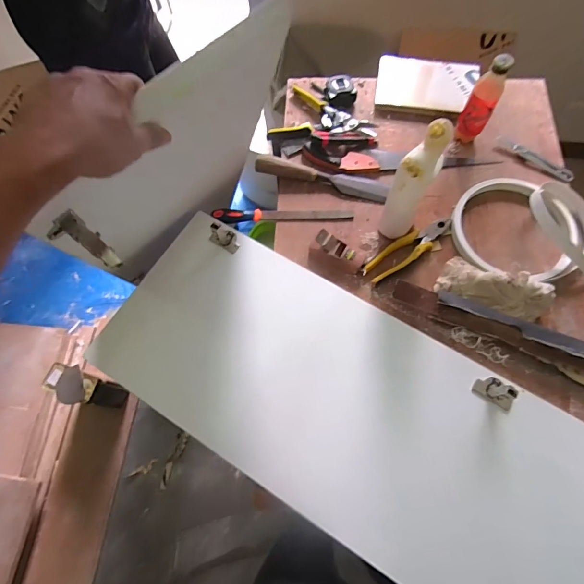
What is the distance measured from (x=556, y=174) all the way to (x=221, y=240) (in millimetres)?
726

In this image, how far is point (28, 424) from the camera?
135.3 centimetres

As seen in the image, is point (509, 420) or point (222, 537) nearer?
point (509, 420)

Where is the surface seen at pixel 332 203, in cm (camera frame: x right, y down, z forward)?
(8.5, -18.6, 79.4)

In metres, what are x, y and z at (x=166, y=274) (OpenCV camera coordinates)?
(-0.235, -0.033, 0.706)

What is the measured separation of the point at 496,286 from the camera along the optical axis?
674 millimetres

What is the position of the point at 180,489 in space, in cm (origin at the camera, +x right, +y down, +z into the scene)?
(-38.8, 68.8, 131.7)

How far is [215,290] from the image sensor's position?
70.4 centimetres

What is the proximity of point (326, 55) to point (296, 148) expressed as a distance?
0.728 meters

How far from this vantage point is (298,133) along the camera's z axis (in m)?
0.848

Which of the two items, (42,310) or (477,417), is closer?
(477,417)

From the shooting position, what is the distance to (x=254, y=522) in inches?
50.79

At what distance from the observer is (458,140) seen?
0.837 m

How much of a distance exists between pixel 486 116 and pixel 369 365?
55.9cm

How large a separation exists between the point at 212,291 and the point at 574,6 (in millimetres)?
1802

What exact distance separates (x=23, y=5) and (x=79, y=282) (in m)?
1.125

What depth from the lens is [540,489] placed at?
1.948 feet

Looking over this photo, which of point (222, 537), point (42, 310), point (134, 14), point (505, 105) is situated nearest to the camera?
point (134, 14)

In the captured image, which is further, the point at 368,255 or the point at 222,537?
the point at 222,537

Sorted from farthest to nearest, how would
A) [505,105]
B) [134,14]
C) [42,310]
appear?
[42,310] → [505,105] → [134,14]

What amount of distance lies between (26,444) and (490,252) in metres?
1.583

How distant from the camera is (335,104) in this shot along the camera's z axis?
33.90 inches

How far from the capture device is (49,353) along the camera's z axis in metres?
1.425
